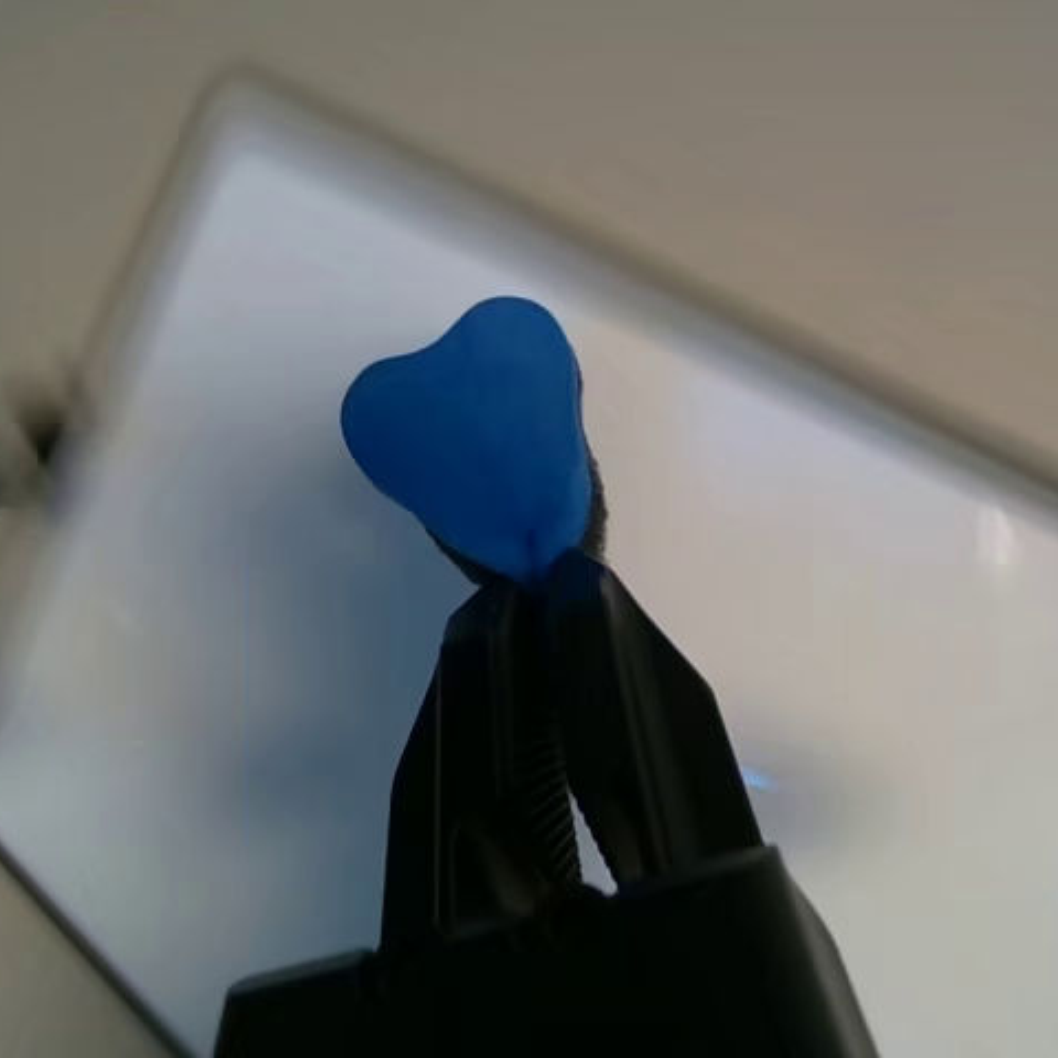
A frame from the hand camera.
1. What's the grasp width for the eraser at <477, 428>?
3.1 centimeters
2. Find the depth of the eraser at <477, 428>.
Maybe 12.8 centimeters.
